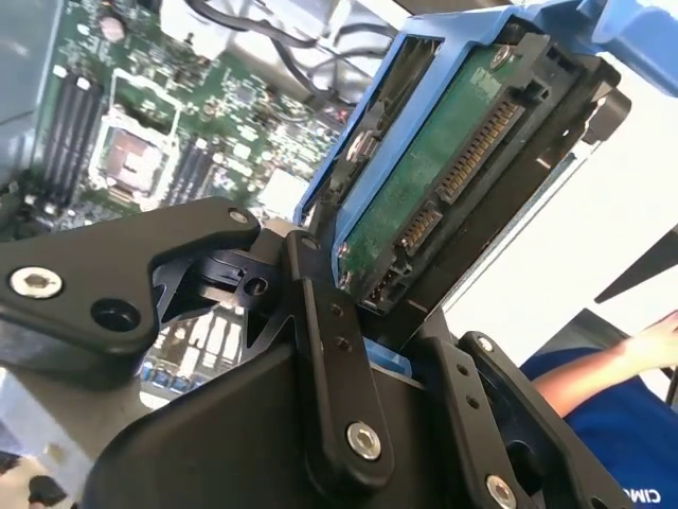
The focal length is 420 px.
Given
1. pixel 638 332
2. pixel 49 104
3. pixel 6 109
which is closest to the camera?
pixel 6 109

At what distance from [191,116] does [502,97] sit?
39.9 centimetres

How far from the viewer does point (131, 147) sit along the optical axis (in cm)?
43.5

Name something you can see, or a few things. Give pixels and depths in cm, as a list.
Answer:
- disk (445,180): 9.5 cm

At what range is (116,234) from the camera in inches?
3.09

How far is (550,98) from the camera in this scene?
0.083m

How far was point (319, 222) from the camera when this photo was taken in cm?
13.7

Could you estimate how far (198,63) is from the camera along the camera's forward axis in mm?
398

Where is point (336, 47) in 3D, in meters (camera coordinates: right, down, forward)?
(-0.003, -0.163, 0.321)

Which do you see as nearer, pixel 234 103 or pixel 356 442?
pixel 356 442

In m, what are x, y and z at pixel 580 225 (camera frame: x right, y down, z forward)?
(0.308, -0.042, 0.532)

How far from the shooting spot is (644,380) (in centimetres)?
106.0

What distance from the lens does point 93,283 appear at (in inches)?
2.63

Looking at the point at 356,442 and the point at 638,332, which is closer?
the point at 356,442

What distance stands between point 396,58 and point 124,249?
121 mm

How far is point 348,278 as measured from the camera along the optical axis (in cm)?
11.5

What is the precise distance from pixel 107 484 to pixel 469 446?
0.057m

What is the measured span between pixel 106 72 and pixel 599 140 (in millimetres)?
432
